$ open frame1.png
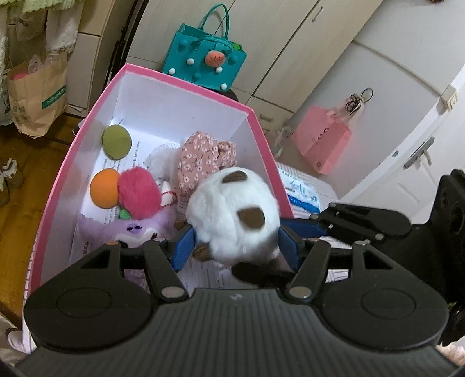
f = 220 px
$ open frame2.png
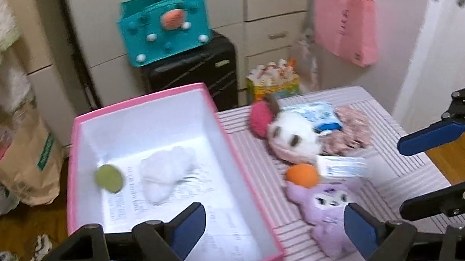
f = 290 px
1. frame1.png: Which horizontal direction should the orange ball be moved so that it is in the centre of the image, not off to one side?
Right.
